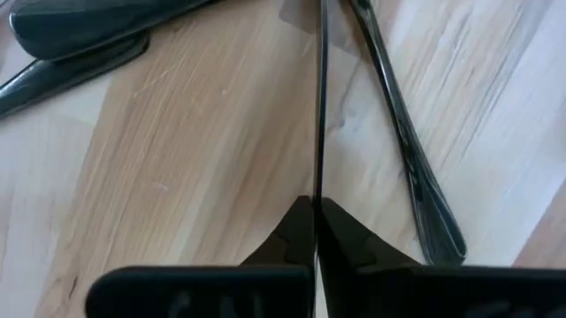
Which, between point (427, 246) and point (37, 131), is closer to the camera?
point (37, 131)

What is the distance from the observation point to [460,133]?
10.6 centimetres

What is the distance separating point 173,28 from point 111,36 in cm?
1.9

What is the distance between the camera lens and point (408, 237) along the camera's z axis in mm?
112

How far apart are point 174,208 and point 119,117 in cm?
3.6

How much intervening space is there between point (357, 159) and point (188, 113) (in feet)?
0.200

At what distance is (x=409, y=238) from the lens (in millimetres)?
112

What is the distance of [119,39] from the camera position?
3.48 inches

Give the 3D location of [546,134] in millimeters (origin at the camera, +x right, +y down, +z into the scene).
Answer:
(101, -10, 109)

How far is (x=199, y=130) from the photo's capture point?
0.316 feet

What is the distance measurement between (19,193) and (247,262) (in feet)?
0.289

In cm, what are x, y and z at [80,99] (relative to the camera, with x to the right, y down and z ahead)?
(-6.6, -1.9, 9.1)

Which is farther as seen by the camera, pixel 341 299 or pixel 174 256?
pixel 174 256

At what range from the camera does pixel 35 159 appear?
9.3cm

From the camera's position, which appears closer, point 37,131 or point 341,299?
point 341,299

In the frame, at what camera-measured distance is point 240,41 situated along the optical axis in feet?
0.302

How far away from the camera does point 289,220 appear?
83 millimetres
